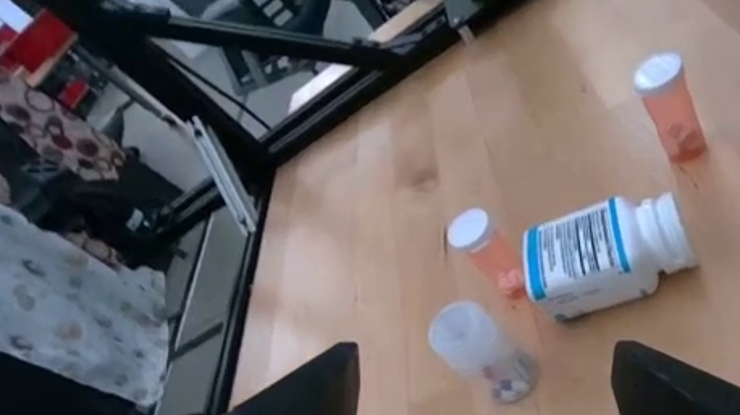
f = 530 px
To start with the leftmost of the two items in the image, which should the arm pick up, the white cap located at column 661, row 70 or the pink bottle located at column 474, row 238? the pink bottle
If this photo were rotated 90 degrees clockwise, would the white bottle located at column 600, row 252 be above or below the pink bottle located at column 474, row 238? below
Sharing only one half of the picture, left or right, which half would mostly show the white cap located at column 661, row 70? right
